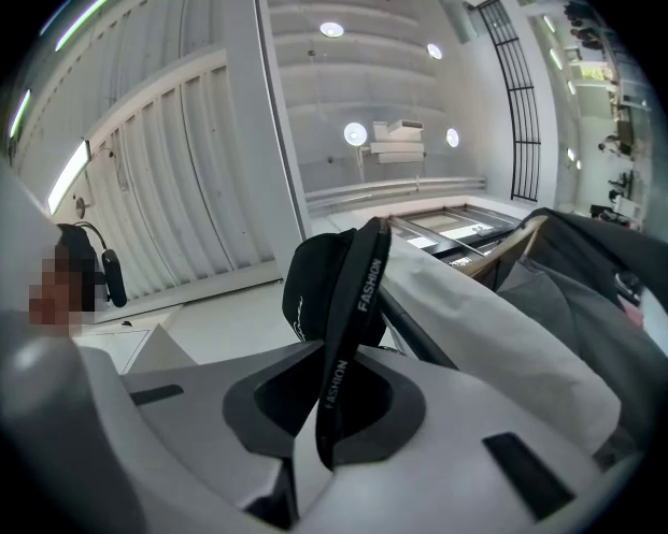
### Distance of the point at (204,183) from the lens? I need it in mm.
I'd estimate 1009mm.

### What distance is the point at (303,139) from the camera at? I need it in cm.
319.6cm from the camera.

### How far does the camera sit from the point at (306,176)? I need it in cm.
Roughly 358.9cm from the viewpoint.

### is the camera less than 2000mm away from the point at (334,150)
Nope.

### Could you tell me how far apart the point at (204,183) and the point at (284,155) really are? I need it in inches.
~27.1in

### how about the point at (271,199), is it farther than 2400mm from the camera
Nope.

